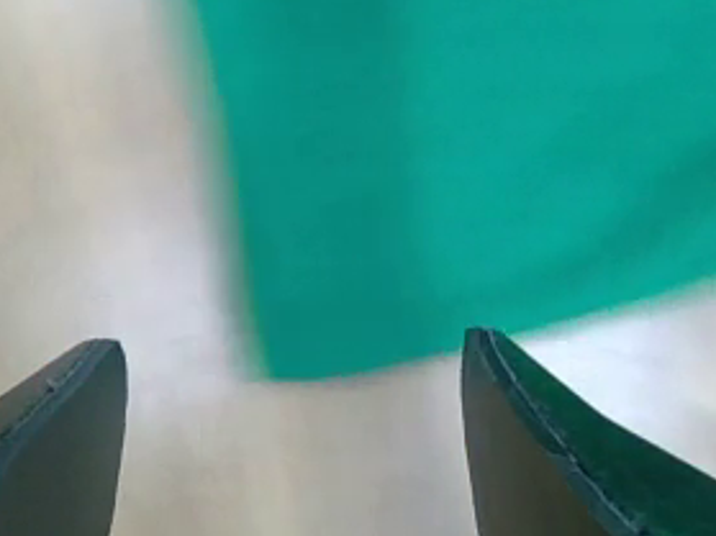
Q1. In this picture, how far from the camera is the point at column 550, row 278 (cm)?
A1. 22.1

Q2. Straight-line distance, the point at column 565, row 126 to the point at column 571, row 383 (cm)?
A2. 5.7

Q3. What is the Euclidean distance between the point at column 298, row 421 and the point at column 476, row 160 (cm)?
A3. 7.1

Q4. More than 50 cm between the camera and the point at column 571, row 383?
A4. No.

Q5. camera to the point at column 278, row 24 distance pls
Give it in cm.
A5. 21.3

